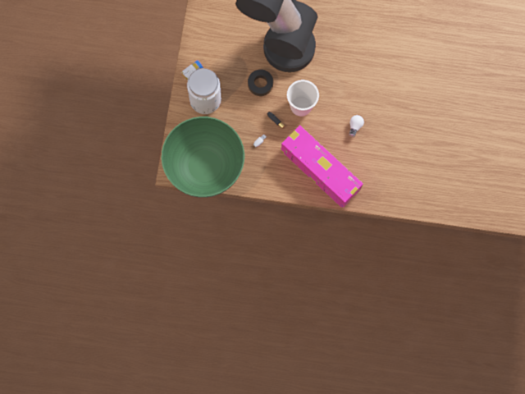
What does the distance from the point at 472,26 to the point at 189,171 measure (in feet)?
2.61

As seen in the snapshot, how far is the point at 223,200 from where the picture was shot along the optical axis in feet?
9.66

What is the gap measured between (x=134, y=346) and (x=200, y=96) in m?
0.93

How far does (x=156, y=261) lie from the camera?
9.499 ft

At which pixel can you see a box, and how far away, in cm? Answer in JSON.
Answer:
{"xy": [321, 167], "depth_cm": 225.6}

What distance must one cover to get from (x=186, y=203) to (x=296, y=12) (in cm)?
90.3

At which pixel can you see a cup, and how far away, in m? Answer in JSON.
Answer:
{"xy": [302, 97], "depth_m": 2.359}

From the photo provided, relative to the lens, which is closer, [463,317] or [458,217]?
[458,217]

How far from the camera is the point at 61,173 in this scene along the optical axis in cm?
295.8

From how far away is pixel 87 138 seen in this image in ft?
9.80

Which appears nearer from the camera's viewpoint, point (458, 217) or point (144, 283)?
point (458, 217)

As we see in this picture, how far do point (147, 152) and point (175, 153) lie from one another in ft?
2.30

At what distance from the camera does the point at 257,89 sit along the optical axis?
2346 millimetres

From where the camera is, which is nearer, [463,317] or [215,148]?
[215,148]

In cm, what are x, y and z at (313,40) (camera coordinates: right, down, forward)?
(12.5, -38.2, 236.2)

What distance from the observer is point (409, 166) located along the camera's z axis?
2.32 m

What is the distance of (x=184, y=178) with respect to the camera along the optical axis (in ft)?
7.53

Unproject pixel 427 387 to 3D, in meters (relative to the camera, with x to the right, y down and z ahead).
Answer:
(0.481, 0.555, 2.815)

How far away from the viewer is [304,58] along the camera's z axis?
235.0cm
